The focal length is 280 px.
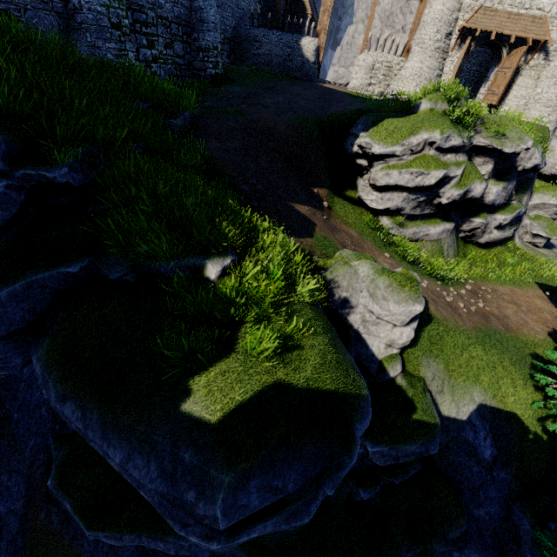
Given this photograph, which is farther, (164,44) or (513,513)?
(164,44)

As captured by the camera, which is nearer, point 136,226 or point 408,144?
point 136,226

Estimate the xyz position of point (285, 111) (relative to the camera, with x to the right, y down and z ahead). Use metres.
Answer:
(0.37, -9.53, 15.93)

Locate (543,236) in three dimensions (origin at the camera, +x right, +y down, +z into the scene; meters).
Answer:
(20.40, -3.25, 21.44)

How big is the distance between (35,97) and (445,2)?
87.8 ft

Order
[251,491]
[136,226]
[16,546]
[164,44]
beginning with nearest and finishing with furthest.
[251,491]
[136,226]
[16,546]
[164,44]

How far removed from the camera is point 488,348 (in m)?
11.4

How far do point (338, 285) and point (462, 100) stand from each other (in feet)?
47.0

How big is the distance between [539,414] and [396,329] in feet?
24.3

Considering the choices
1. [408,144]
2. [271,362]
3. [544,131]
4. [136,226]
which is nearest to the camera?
[271,362]

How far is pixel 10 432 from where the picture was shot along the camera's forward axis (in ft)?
30.4

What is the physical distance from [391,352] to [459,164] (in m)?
11.3

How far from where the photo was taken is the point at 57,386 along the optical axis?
4.79m

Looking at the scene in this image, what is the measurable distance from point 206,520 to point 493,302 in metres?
17.5

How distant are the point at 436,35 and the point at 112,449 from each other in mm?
29708

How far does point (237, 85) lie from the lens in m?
19.6

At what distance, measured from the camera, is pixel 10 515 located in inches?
344

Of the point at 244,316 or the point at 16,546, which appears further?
the point at 16,546

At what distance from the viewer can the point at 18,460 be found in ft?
29.7

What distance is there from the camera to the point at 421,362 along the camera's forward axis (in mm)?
10016

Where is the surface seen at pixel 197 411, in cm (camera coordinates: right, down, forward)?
(-125, 204, 428)

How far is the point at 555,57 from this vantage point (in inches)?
781

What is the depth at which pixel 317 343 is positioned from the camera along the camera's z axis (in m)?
5.62
